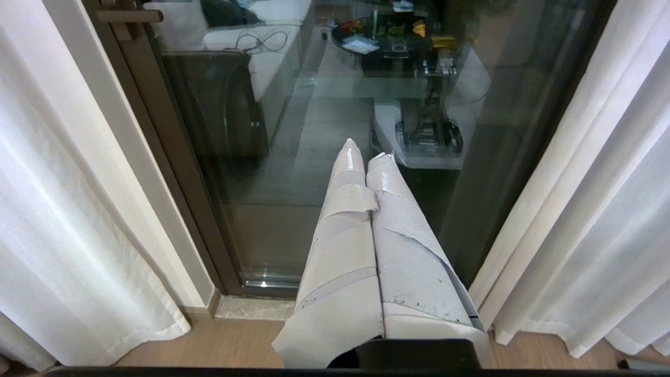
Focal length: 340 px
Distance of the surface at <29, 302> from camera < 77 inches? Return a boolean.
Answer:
True
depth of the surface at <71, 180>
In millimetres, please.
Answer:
The camera is separated from the surface at <71, 180> by 734 millimetres.
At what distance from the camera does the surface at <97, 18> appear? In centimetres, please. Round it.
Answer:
From where the picture was taken, the surface at <97, 18> is about 61 centimetres away.
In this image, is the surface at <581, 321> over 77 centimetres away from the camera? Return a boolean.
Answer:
True
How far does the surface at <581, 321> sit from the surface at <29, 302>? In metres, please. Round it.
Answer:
The distance from the surface at <29, 302> to the surface at <581, 321> is 1.59 metres.
